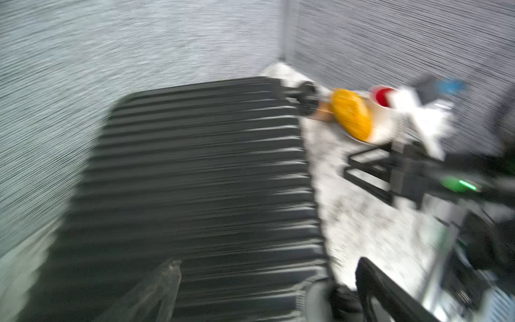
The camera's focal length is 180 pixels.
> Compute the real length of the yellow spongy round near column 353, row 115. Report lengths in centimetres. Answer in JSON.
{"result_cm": 13.4}
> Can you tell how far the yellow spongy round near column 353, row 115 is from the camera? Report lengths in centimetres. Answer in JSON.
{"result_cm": 46.7}
